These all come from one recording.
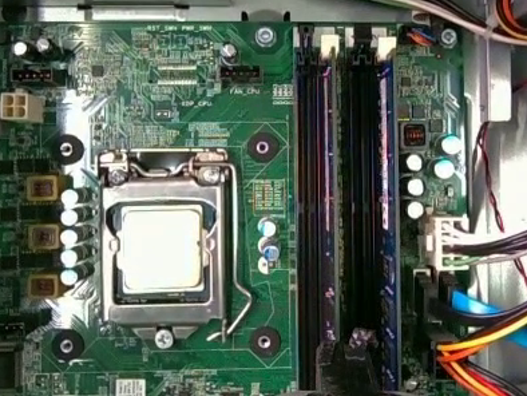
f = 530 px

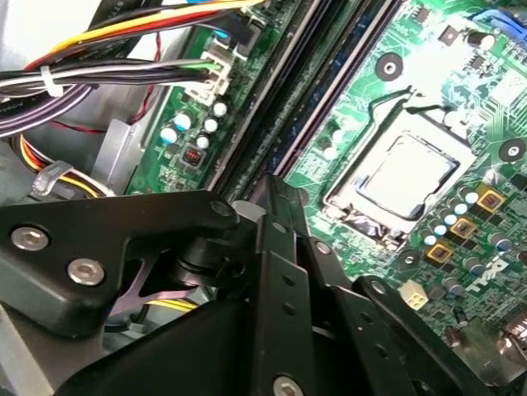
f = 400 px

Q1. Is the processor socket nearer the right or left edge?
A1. Right

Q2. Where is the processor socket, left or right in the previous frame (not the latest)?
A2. Left

